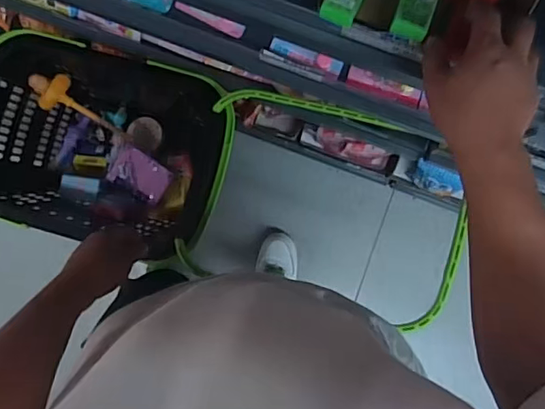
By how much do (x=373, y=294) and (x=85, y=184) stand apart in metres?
0.746

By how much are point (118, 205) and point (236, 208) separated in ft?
1.150

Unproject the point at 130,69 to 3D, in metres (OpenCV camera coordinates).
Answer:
(-0.354, -0.337, 1.266)

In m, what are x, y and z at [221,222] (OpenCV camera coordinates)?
(-0.137, 0.045, 1.407)

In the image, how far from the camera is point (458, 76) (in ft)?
1.394

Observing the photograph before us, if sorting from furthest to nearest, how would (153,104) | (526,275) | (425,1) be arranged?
(153,104)
(425,1)
(526,275)

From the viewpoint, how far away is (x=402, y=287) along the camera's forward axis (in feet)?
4.296

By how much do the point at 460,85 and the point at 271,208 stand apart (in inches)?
39.51

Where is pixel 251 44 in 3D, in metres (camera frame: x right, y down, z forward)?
(-0.033, -0.246, 0.779)

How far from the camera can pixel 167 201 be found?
1.210m

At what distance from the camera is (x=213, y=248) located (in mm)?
1397

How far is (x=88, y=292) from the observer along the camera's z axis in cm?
56.5

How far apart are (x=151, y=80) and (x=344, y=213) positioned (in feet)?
1.981

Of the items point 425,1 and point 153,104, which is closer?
point 425,1

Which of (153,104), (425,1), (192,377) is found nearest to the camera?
(192,377)

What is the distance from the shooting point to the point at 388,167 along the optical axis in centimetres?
118.9

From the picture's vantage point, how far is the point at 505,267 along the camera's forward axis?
417mm

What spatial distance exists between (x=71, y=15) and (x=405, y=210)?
2.948 ft

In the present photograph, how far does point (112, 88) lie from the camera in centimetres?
127.5

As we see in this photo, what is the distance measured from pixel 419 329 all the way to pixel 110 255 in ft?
1.724

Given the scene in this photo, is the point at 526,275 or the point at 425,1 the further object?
the point at 425,1

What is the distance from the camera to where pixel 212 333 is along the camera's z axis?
37.8 cm
